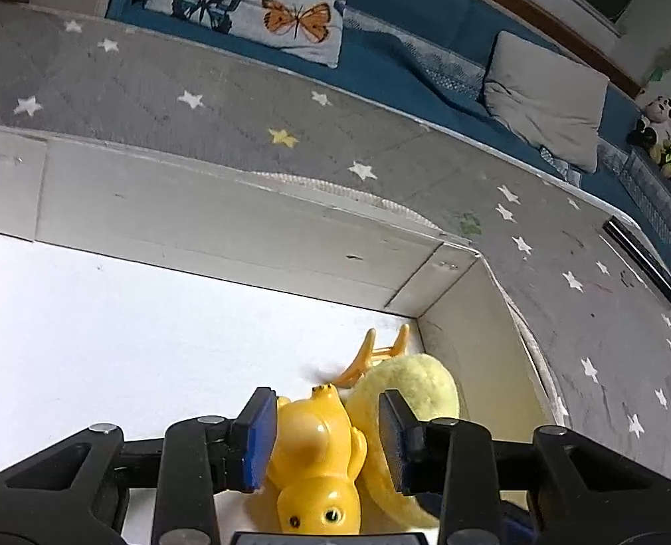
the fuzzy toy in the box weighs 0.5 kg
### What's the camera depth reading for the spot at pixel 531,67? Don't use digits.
one hundred eighty-one centimetres

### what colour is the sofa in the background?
the sofa is blue.

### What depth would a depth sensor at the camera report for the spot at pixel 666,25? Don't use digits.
two hundred ten centimetres

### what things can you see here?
toys, an open box, a starry mat, a sofa, cushions, gripper fingers

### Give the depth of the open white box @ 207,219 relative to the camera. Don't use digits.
twenty-four centimetres

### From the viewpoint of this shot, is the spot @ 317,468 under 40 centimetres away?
yes

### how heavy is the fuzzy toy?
0.5 kg

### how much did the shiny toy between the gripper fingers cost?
i can't tell what it cost from a photo.

